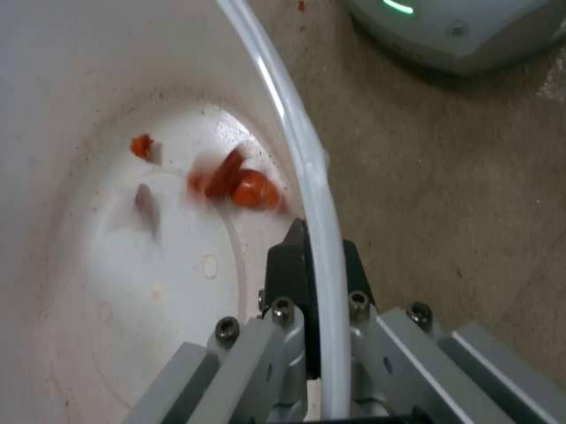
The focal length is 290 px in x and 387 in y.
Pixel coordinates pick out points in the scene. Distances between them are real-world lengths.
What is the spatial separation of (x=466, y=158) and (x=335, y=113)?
297 mm

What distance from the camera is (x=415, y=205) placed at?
2.107ft

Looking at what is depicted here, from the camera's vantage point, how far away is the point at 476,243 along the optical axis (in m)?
0.595

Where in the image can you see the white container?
[88,118]

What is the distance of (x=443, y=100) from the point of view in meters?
0.625

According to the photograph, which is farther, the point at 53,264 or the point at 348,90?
the point at 348,90

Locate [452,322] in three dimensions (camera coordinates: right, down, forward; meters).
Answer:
(0.361, 0.178, 0.611)

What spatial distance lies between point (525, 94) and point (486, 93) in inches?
2.53

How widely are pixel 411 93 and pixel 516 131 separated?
8.29 inches

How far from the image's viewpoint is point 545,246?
55.1 cm

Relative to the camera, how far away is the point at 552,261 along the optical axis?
0.547 m

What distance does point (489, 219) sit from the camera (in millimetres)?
587

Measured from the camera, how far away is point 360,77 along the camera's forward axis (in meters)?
0.696

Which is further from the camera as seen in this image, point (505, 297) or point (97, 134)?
point (505, 297)

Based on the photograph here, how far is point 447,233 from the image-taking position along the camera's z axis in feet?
2.021

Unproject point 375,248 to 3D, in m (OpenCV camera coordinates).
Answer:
(0.218, 0.066, 0.677)

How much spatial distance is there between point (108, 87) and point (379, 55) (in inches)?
24.89
